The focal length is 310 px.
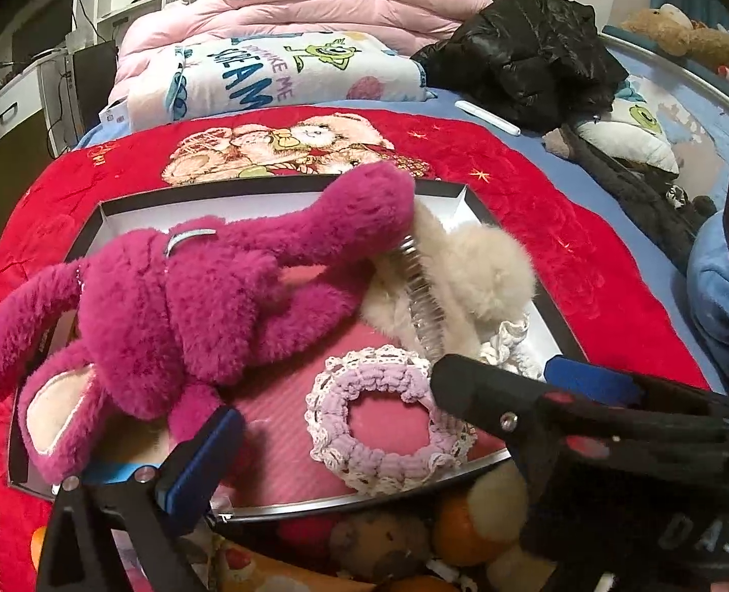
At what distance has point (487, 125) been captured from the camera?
56.3 cm

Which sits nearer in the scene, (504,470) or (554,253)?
(504,470)

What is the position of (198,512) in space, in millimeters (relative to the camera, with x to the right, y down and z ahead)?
(-48, 59, 62)

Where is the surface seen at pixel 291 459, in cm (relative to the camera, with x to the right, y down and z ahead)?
(-3.2, 7.0, 12.0)

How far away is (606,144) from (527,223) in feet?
2.082

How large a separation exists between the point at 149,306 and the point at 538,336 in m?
0.207

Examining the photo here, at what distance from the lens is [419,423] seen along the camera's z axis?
0.453 feet

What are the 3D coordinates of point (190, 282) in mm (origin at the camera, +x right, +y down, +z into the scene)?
(-66, -6, 106)

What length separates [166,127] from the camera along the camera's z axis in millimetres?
353

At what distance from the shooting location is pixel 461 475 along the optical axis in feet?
0.313

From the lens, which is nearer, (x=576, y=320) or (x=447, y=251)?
(x=447, y=251)

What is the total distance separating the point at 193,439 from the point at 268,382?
6.3 cm

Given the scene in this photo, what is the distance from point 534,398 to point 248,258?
0.111 meters

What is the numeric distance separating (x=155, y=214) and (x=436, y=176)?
0.897ft

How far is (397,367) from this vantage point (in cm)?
13.4

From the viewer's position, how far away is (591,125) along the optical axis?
572 millimetres

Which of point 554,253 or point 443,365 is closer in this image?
point 443,365

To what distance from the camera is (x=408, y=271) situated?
0.150 meters

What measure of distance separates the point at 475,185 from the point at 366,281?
0.732 ft

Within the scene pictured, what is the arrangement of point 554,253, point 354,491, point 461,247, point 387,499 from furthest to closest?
point 554,253 → point 461,247 → point 354,491 → point 387,499

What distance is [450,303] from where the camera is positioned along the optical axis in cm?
13.7

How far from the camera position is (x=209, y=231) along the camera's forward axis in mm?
116

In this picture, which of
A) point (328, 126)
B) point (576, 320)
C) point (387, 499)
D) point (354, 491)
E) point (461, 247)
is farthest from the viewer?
point (328, 126)
